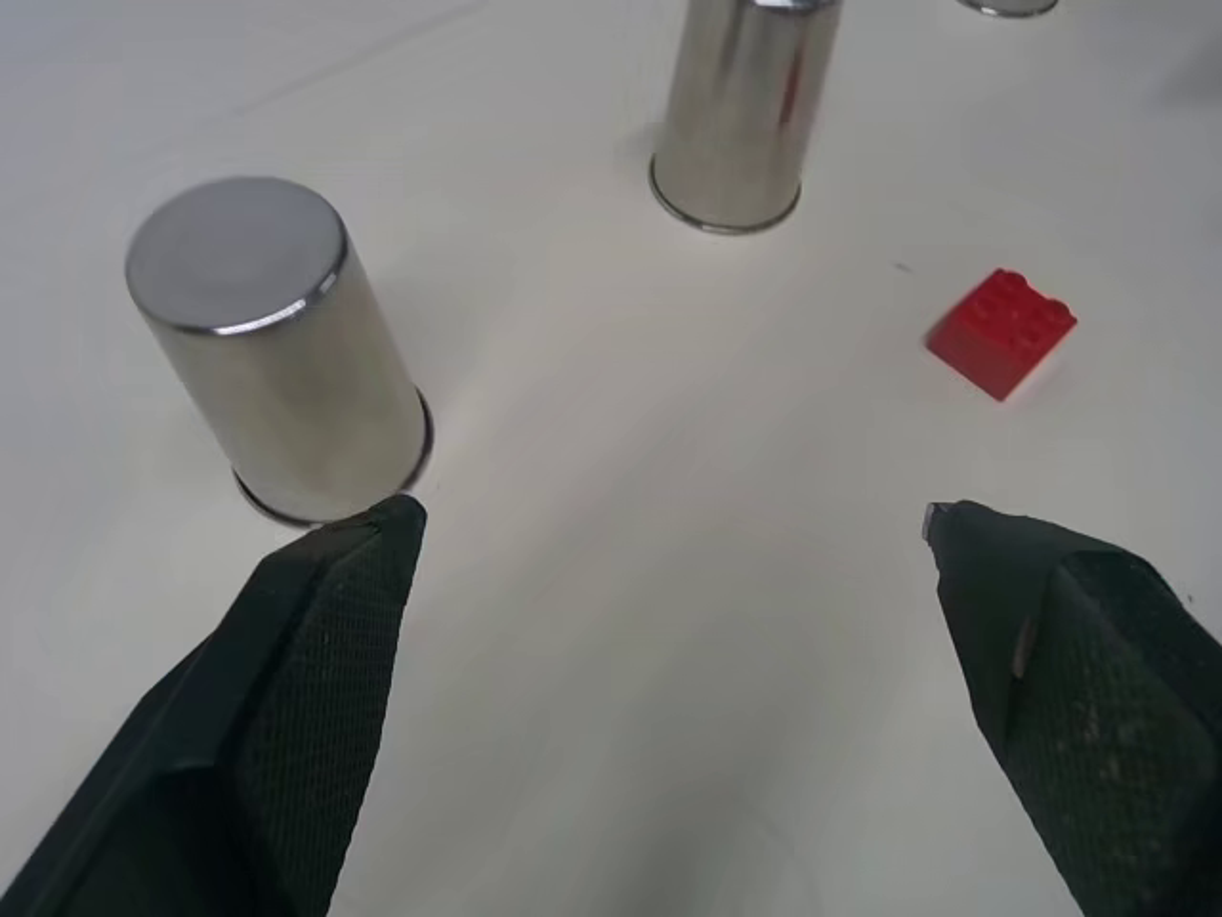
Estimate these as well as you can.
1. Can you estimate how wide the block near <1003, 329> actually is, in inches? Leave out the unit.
1.4
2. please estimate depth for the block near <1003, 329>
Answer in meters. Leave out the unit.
0.239
